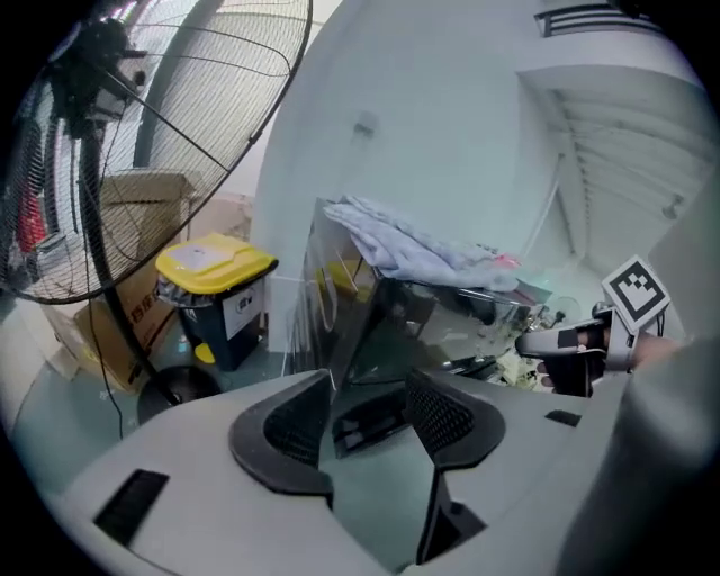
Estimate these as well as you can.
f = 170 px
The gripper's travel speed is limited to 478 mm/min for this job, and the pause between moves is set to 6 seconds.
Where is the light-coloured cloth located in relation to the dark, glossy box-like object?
The cloth is lying on top of the dark, glossy box-like object.
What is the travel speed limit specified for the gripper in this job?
478 mm/min.
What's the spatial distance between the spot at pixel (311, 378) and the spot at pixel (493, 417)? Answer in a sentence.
The distance separating the spot at pixel (311, 378) and the spot at pixel (493, 417) is roughly 79 mm.
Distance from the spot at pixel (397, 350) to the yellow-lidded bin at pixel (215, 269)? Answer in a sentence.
The 3D distance between the yellow-lidded bin at pixel (215, 269) and the spot at pixel (397, 350) comes to 628 mm.
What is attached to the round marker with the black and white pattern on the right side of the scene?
The marker is square, not round; it is attached to a device worn at a person's wrist.
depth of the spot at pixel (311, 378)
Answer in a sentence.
The depth of the spot at pixel (311, 378) is 78 mm.
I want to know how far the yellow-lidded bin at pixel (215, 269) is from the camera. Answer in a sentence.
From the lens, the yellow-lidded bin at pixel (215, 269) is about 463 mm away.
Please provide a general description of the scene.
The wide-angle view shows an indoor space with pale walls, in which a large caged fan stands on the left near cardboard boxes and a waste bin. A dark, glossy box-like object with fabric draped over it occupies the centre, and a person's hand with a device bearing a patterned marker is visible on the right. The dark jaws of the gripper appear in the foreground.
